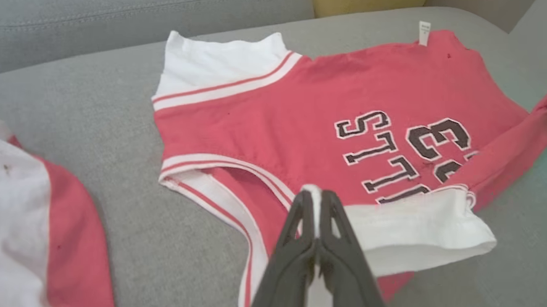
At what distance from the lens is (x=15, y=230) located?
0.183 metres

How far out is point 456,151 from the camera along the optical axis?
0.293 meters

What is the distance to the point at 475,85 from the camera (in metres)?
0.377

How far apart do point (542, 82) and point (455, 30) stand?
0.559ft

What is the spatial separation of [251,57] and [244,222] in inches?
7.90

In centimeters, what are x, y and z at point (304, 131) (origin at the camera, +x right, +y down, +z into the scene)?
(2.9, -2.0, 28.5)

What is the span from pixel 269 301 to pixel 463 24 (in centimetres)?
66.6

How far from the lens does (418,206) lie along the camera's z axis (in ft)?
0.468

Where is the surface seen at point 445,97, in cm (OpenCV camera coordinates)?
(21.1, -7.0, 34.9)

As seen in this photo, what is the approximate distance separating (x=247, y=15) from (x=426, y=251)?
1.710 feet

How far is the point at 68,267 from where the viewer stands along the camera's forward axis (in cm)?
18.8

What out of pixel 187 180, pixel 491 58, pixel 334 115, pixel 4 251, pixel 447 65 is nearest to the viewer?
pixel 4 251

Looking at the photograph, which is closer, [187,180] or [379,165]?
[187,180]

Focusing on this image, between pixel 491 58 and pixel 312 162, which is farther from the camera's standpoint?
pixel 491 58

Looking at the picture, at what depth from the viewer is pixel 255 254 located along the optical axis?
0.208m

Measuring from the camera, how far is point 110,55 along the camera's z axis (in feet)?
1.129

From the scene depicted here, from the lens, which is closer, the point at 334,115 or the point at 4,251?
the point at 4,251

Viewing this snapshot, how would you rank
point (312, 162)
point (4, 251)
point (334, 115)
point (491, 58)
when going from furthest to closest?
point (491, 58) → point (334, 115) → point (312, 162) → point (4, 251)

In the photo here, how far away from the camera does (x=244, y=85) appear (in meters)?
0.315

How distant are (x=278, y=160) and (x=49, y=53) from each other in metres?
0.367

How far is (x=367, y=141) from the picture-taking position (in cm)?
28.7

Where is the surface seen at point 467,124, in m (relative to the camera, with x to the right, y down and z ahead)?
(0.223, -0.034, 0.323)

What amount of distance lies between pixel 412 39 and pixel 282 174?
1.134 ft
